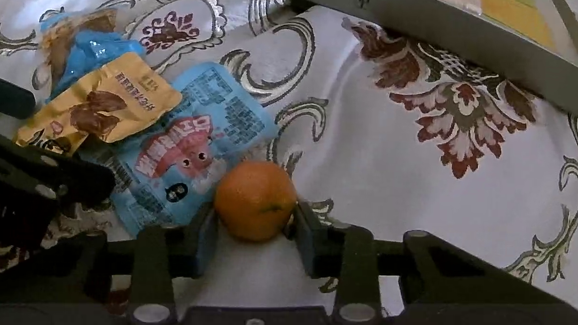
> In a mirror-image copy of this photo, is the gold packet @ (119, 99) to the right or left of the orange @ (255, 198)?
right
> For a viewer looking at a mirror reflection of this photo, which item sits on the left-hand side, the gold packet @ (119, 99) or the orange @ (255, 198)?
the orange
